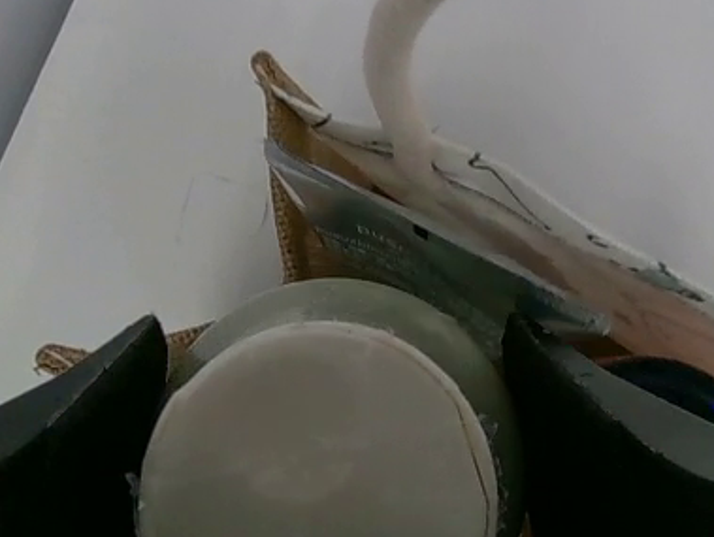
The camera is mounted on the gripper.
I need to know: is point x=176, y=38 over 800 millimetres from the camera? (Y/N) N.
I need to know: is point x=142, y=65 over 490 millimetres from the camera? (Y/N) N.
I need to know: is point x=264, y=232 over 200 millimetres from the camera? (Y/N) Y.
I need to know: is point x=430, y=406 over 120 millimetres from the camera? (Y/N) N.
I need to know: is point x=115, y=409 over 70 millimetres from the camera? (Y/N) Y.
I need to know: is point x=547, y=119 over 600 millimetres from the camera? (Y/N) N.
